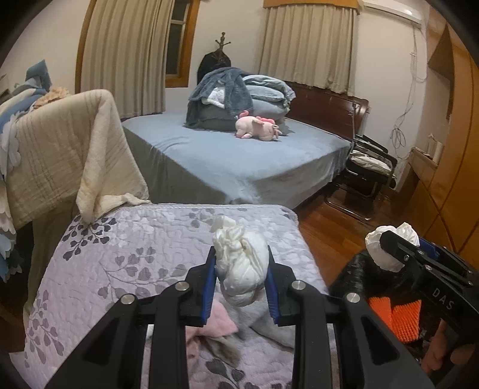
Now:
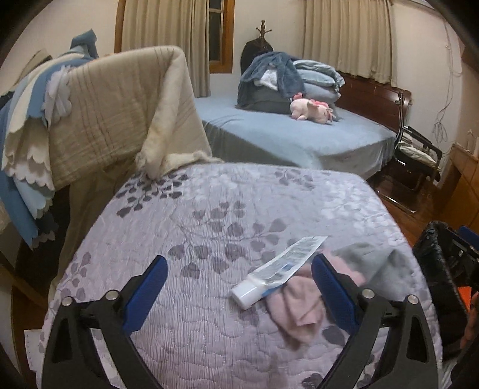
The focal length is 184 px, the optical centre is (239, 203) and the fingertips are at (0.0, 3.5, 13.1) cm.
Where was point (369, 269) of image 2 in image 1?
[246, 318]
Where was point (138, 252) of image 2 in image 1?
[79, 292]
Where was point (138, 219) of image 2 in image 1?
[78, 262]
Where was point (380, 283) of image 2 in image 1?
[266, 328]
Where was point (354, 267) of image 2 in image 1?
[234, 314]
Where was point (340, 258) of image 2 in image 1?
[222, 305]
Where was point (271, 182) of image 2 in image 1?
[183, 225]
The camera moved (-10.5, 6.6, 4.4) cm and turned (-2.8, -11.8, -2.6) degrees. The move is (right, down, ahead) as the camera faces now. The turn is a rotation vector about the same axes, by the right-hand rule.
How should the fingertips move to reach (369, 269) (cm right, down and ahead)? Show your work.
Same point in image 1: (246, 318)
Lens distortion: too large to triangulate
Estimated depth: about 16.5 cm
Right of the camera: about 15.2 cm
Down from the camera: about 7.6 cm
Offset = (right, down, depth) - fingertips = (15.2, 7.6, 16.5) - (0.0, 3.5, 13.1) = (15.2, 4.1, 3.4) cm
Would the fingertips close on that exact spot? no
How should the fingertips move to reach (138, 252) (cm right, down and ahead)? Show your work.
Same point in image 1: (79, 292)
Lens distortion: too large to triangulate
Estimated depth: about 22.0 cm
Right of the camera: about -13.9 cm
Down from the camera: about 6.7 cm
Offset = (right, down, depth) - fingertips = (-13.9, 6.7, 22.0) - (0.0, 3.5, 13.1) = (-13.9, 3.2, 8.9) cm
Would the fingertips close on that exact spot? no
